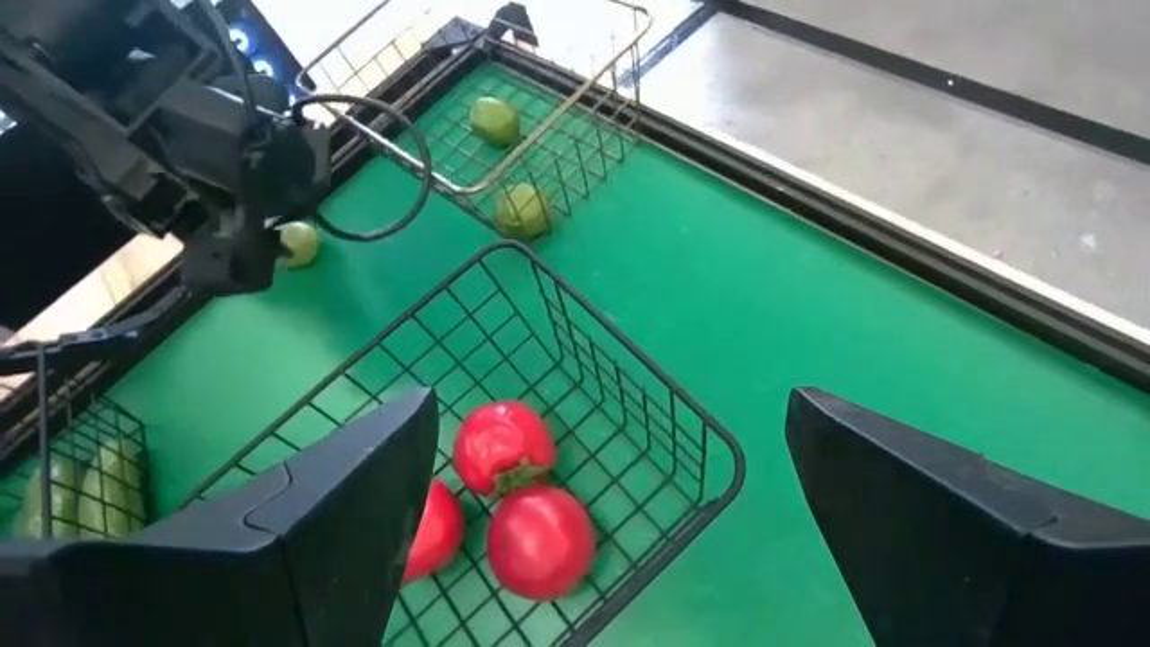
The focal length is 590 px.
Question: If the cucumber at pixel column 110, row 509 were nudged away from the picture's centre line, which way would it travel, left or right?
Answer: left

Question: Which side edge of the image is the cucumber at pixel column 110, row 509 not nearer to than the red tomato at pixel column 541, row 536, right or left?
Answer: right

